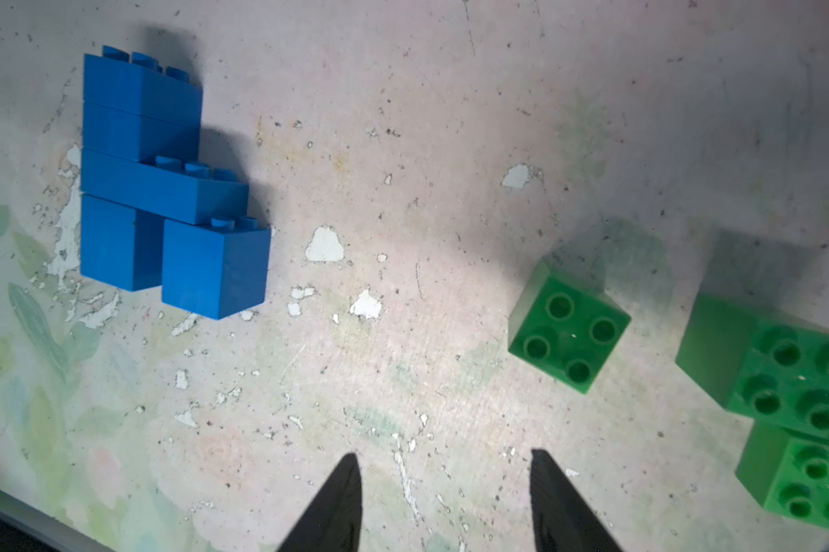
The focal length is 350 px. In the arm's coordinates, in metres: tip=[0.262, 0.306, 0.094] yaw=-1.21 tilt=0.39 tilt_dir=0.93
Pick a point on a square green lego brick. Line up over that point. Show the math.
Square green lego brick: pixel (814, 479)
Where the gripper would land: (474, 351)
Error right in the image ≈ 0.130 m
Error up in the image ≈ -0.027 m
Image right, in the arm's axes = (cos(yaw), sin(yaw)) = (cos(-1.21), sin(-1.21)) = (0.353, -0.936)
Image up, in the arm's axes = (-sin(yaw), cos(yaw)) = (0.936, 0.353)
Move = error right * image right + error up * image up = 0.130 * (0.353, -0.936) + (-0.027) * (0.936, 0.353) = (0.021, -0.131) m
New position = tip + move = (0.262, 0.306) + (0.021, -0.131) = (0.283, 0.175) m
Distance to move = sqrt(0.021^2 + (-0.131)^2) = 0.133 m
Already lined up (within 0.02 m)? 0.133 >= 0.02, so no
